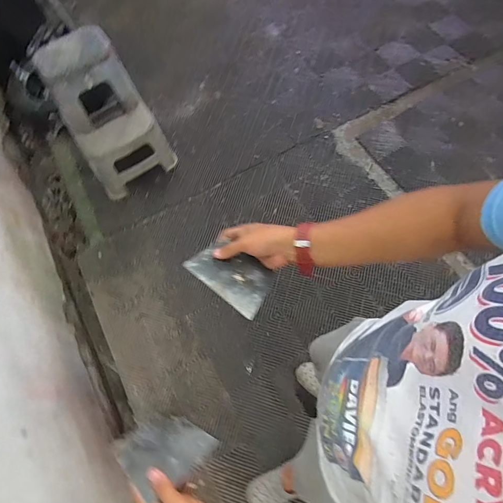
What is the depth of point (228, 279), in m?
0.562
